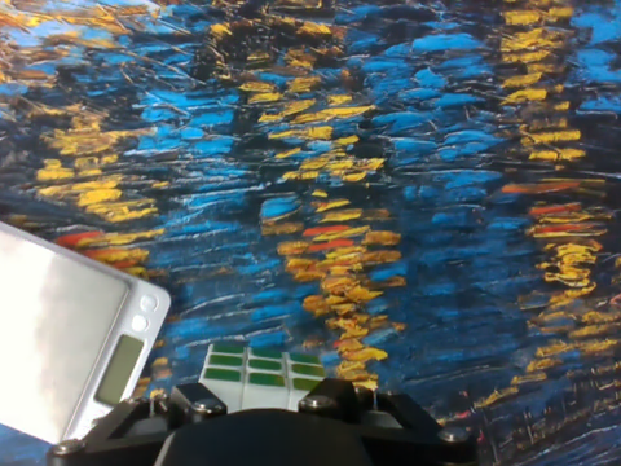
Input: How far apart are pixel x=228, y=45 and pixel x=206, y=35 in real space, point to point? (in m)
Output: 0.014 m
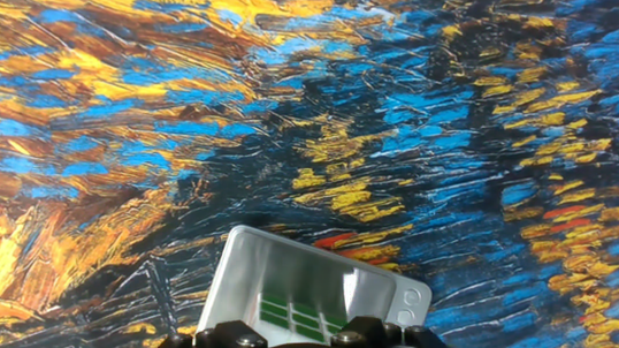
Input: How far apart are pixel x=102, y=99 and pixel x=502, y=319 in real space, point to point? (in m)
Output: 0.275 m
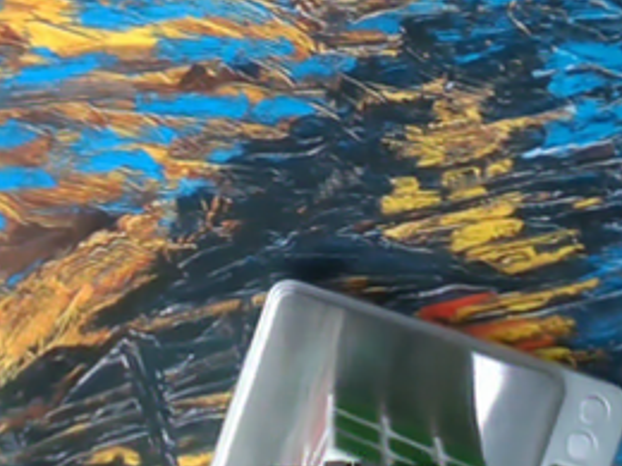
Input: How far apart are pixel x=125, y=393 and pixel x=185, y=460 in real space, point to point? (in m)
Output: 0.031 m
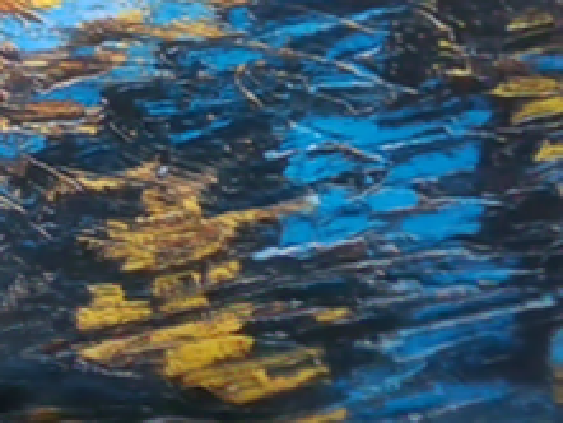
Input: How far apart are pixel x=495, y=14 and pixel x=26, y=131 in real space, point to point? (in m)
Output: 0.129 m
